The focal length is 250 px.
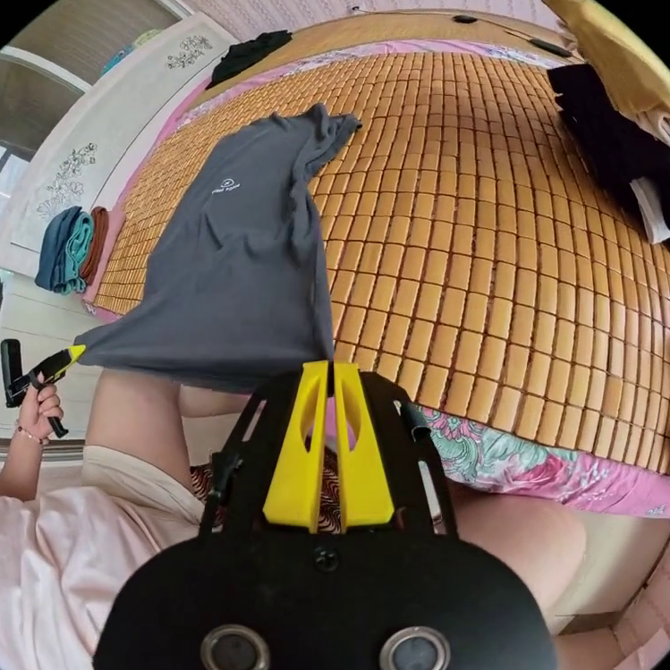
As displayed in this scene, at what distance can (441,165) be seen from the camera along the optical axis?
0.283m

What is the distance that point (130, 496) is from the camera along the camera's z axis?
0.786 ft

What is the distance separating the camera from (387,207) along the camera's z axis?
29.7 centimetres

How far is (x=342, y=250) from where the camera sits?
1.004 ft

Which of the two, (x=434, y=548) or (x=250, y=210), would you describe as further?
(x=250, y=210)

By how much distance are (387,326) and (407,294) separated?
0.041m

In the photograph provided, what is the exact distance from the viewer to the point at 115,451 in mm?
275

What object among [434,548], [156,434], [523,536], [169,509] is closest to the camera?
[434,548]

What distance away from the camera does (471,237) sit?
0.249m

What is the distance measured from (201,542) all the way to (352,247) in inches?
12.10

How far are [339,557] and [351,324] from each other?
0.799 feet

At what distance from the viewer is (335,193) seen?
335 mm

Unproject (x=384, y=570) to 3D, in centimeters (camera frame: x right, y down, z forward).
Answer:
(1.1, 4.8, 3.7)

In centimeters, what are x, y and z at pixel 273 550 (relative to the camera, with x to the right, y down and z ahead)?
(-1.3, 4.6, 4.0)

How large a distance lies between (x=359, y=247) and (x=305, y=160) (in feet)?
0.690

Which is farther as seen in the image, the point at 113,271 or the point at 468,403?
the point at 113,271

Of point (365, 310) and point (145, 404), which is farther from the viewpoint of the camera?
point (145, 404)

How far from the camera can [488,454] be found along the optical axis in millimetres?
201

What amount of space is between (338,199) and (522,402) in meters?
0.334

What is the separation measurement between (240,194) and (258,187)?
39 mm

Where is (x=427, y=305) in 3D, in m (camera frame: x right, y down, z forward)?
(0.095, -0.032, 0.251)

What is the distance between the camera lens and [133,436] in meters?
0.310

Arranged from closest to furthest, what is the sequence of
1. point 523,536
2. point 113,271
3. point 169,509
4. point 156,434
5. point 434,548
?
point 434,548, point 523,536, point 169,509, point 156,434, point 113,271
